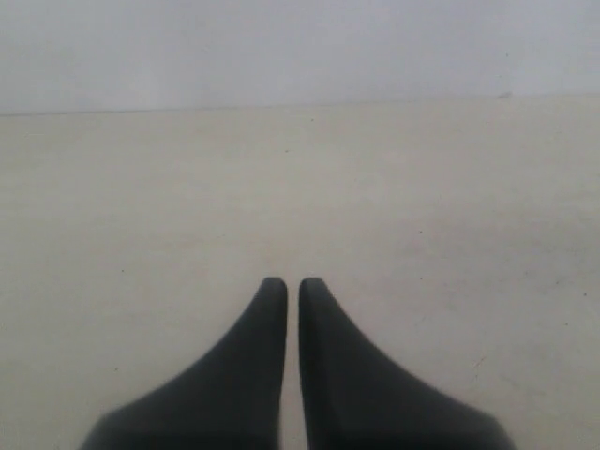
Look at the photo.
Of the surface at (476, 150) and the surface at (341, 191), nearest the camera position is the surface at (341, 191).
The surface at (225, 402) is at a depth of 6.0 cm.
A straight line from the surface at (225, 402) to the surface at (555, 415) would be 30.0 cm long.
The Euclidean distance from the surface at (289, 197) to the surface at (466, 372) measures 24.2 cm.
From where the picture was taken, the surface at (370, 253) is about 40.9 cm away.
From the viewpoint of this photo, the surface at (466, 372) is 31.1 cm away.
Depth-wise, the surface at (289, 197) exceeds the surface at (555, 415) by 19.6 cm.
